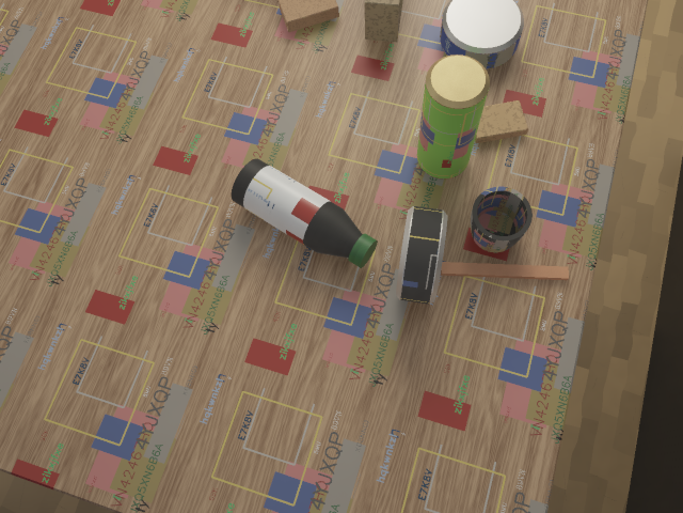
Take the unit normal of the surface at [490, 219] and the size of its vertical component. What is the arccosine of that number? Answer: Roughly 0°.
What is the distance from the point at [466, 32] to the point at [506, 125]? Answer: Roughly 107 millimeters.
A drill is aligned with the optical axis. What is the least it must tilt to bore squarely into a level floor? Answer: Roughly 21°.
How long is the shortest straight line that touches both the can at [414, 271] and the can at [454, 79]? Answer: Roughly 56 millimeters.
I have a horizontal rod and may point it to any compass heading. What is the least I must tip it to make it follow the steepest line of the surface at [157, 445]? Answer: Roughly 0°.
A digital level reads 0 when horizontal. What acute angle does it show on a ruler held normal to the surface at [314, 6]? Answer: Roughly 89°.
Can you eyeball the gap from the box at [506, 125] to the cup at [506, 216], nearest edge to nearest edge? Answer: Roughly 73 millimeters.
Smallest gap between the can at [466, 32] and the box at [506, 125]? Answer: Roughly 48 millimeters.
